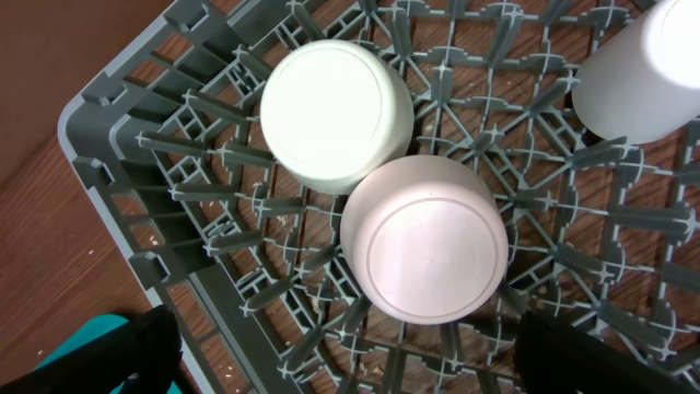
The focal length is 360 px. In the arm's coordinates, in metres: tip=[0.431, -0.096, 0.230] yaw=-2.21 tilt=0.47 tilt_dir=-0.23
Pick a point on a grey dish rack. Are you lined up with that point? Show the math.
Grey dish rack: pixel (222, 251)
Going straight down, the gripper lands at: (389, 252)
Offset right in the image ≈ -0.136 m
Offset up in the image ≈ -0.009 m
Image right, in the arm's axes = (cos(yaw), sin(yaw)) = (cos(-2.21), sin(-2.21)) = (-0.597, -0.803)
Image up, in the arm's axes = (-sin(yaw), cos(yaw)) = (0.803, -0.597)
Move = offset right · image right + offset up · image up = -0.136 · (-0.597, -0.803) + (-0.009) · (0.803, -0.597) = (0.074, 0.115) m
New position = tip + move = (0.431, -0.096) + (0.074, 0.115) = (0.505, 0.019) m
Length of the move = √(0.074² + 0.115²) = 0.137 m
Lined up (within 0.02 m)? 0.137 ≥ 0.02, so no
